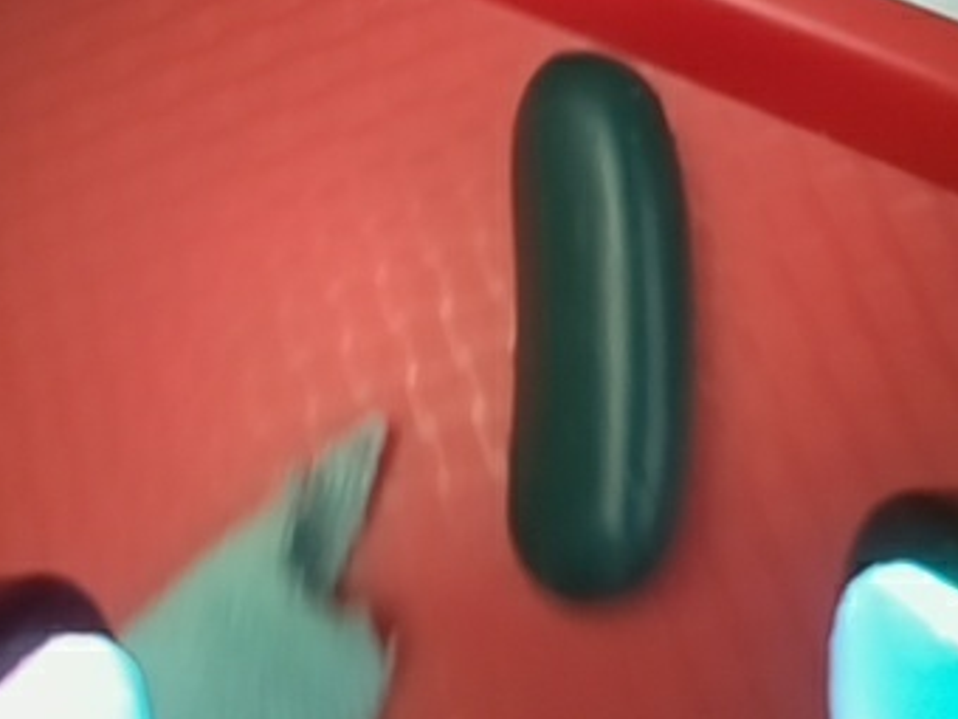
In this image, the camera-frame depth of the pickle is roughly 13 centimeters.
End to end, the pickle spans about 8 centimeters.
